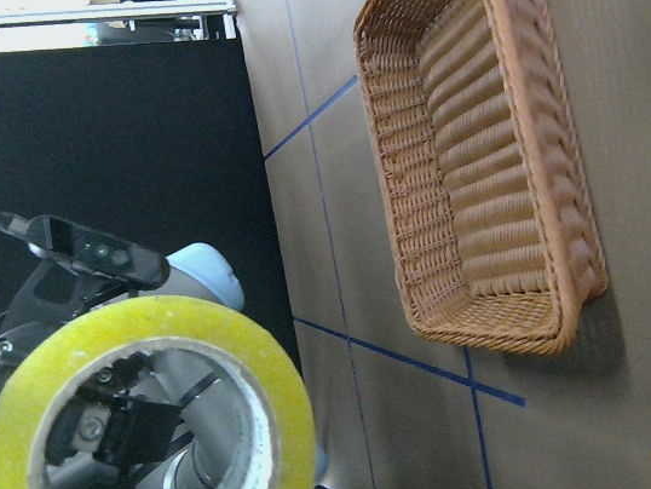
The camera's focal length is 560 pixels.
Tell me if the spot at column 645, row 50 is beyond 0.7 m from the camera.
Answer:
No.
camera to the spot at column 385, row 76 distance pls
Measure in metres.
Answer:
Approximately 0.597 m.
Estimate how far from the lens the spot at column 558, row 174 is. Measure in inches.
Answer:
The depth is 15.9 in.
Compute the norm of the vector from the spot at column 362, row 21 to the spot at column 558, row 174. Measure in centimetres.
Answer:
roughly 28.1 cm
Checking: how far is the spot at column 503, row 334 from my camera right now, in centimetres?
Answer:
44.8 cm or so.
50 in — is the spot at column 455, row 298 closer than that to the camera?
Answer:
Yes.
